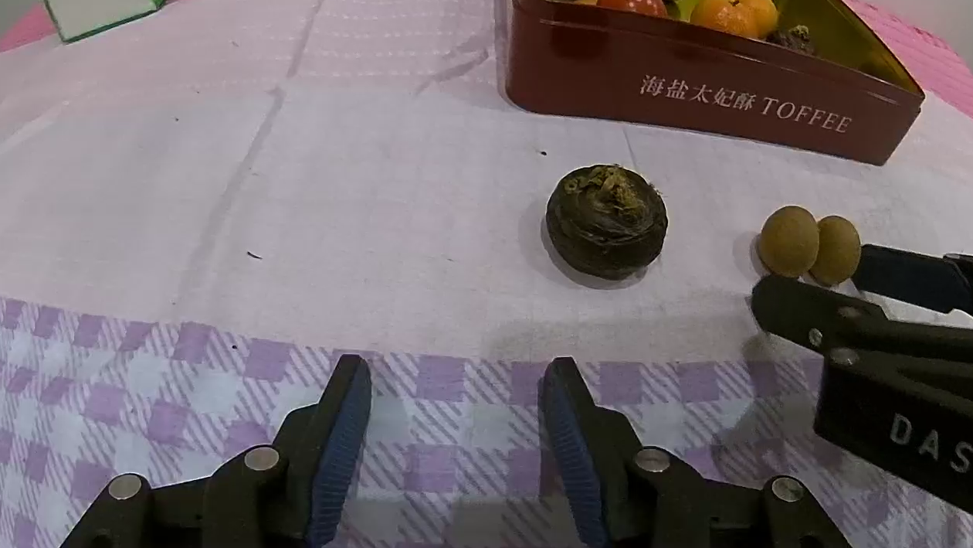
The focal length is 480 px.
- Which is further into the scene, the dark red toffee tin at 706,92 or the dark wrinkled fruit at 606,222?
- The dark red toffee tin sits farther back.
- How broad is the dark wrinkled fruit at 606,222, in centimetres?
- 3.7 centimetres
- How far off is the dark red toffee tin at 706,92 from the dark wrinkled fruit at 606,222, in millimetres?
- Around 93 millimetres.
